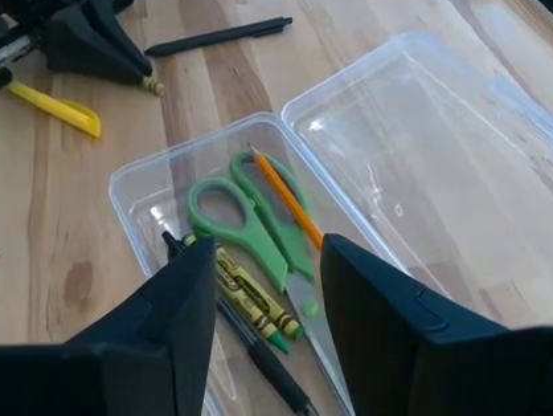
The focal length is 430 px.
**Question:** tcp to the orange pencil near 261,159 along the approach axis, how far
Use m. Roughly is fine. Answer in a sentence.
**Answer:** Measured along the approach axis, the fingertips are short of the orange pencil near 261,159 by 0.20 metres.

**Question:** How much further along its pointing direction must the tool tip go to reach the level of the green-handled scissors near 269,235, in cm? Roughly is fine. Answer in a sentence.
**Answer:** Ignoring sideways offset, the green-handled scissors near 269,235 is ahead of the fingertips along the gripper's pointing direction by 16 centimetres.

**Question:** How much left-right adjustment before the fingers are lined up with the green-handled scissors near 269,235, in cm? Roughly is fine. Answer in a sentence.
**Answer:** Lining my fingers up with the green-handled scissors near 269,235 takes a sideways move of 2 centimetres to the right.

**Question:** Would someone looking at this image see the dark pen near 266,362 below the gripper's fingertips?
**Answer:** Yes.

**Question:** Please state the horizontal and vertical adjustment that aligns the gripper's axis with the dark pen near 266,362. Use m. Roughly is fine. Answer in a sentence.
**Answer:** To line the gripper up with the dark pen near 266,362 in its own frame, it should move 0.01 metres to the right and 0.12 metres down.

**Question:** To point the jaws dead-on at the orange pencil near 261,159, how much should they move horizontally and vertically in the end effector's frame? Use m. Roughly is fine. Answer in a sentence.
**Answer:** To line the gripper up with the orange pencil near 261,159 in its own frame, it should move 0.01 metres to the right and 0.04 metres down.

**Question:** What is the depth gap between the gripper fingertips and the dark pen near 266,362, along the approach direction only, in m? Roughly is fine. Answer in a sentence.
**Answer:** The approach-axis offset between the TCP and the dark pen near 266,362 is 0.09 metres.

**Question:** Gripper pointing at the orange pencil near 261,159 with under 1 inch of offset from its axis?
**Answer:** No

